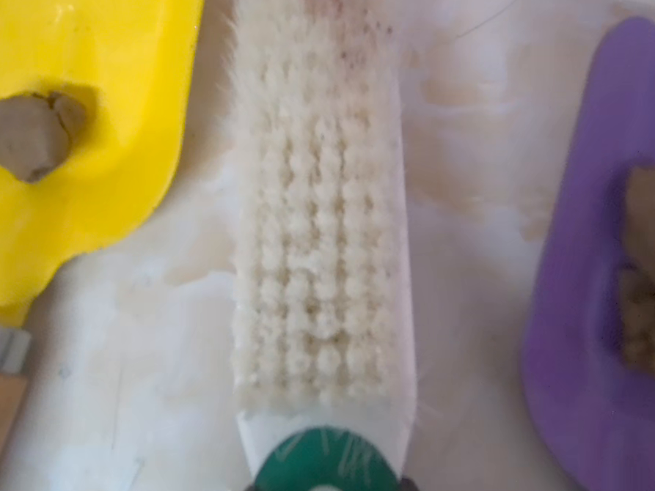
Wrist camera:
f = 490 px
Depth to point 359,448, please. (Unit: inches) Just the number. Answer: 3.2
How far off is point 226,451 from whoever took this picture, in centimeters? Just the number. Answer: 10.6
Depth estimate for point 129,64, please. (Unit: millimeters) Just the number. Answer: 111
